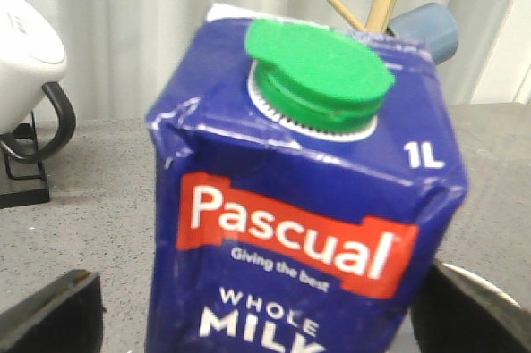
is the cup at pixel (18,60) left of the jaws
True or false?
true

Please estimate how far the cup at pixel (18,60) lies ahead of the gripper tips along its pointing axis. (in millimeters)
196

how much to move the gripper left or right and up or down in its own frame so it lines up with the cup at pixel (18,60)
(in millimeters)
146 to the left and 54 up

